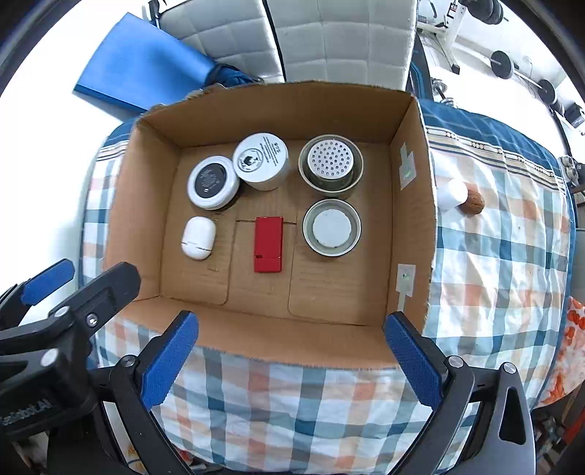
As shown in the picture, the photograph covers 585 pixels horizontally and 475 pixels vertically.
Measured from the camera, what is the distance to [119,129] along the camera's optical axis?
0.367 metres

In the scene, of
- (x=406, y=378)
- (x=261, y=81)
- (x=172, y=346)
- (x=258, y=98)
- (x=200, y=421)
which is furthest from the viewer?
(x=261, y=81)

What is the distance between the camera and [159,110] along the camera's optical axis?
210 millimetres

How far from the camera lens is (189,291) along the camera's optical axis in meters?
0.295

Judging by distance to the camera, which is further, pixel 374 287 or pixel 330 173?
pixel 374 287

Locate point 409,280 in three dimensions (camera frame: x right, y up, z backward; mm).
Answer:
(113, -30, -190)

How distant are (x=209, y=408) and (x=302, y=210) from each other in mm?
344

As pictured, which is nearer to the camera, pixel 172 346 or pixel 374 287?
pixel 172 346

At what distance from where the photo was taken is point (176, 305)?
27.1 cm

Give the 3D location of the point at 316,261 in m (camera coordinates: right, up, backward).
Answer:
(0.032, -0.016, -0.272)

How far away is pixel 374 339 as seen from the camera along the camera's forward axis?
20.6 centimetres

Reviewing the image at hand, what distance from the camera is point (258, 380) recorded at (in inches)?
10.66

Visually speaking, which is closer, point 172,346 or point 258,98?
point 172,346

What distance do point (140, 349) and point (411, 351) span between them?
421mm

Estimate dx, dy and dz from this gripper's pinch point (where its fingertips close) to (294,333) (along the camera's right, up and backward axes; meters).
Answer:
(0.005, -0.052, -0.093)

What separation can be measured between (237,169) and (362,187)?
0.157 metres

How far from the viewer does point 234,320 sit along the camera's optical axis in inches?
9.66

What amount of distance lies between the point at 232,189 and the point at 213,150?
9.5 cm

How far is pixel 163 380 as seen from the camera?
0.068m

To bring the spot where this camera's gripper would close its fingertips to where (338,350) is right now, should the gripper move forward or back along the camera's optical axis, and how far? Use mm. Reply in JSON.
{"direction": "forward", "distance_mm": 53}

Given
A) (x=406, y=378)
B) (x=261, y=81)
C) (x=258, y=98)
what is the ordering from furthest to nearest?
(x=261, y=81), (x=406, y=378), (x=258, y=98)

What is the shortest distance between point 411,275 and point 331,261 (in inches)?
4.09

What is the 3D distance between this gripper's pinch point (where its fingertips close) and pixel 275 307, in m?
0.152

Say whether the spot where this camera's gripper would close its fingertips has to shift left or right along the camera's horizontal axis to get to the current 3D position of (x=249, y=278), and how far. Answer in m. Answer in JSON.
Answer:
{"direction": "left", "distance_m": 0.053}

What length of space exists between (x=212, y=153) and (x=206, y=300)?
0.215 meters

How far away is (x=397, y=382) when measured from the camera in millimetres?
240

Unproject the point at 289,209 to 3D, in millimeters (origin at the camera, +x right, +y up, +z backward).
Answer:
(0, 49, -282)
